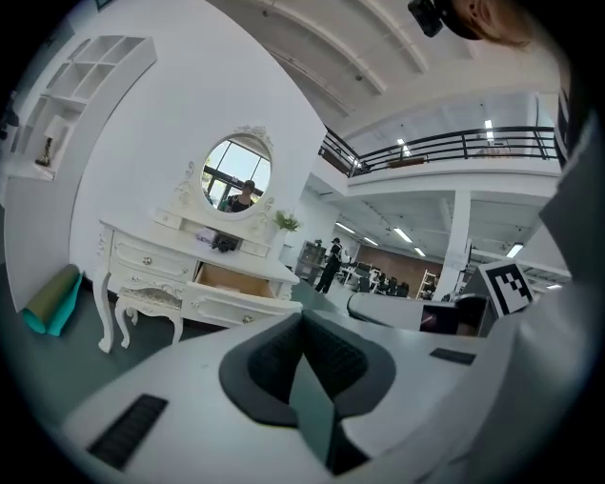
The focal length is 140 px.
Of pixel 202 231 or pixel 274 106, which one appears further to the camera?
pixel 274 106

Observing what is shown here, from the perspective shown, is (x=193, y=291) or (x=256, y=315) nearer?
(x=193, y=291)

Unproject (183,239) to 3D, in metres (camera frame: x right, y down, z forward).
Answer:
(-0.562, -0.008, 0.563)

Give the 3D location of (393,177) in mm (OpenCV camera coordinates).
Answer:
(1690, -1192, 2286)

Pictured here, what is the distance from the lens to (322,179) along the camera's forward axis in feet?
9.545

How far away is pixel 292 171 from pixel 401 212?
3.610 metres

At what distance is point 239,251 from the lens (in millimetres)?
826

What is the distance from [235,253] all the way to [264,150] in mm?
744

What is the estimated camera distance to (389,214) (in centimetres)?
382.1

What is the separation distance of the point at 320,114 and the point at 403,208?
3908 mm

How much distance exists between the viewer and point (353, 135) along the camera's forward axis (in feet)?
12.551

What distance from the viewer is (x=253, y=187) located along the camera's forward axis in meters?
0.937

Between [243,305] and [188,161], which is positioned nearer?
[243,305]

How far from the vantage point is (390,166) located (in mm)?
2756

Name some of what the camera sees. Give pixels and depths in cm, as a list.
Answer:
- hair dryer [223,244]: 63.4 cm
- drawer [231,278]: 62.6 cm

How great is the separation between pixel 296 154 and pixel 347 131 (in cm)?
440.4

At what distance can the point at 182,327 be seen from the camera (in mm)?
563

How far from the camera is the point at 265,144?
86.7cm
